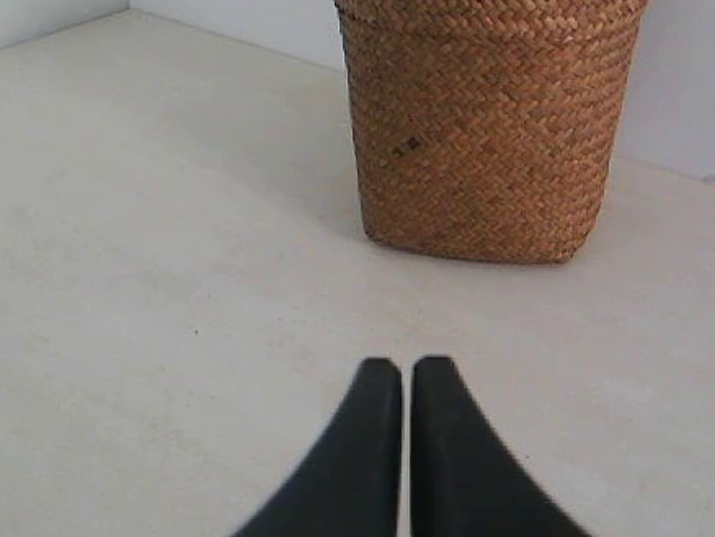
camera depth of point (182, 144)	79 cm
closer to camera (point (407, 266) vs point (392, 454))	Point (392, 454)
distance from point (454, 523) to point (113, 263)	59 cm
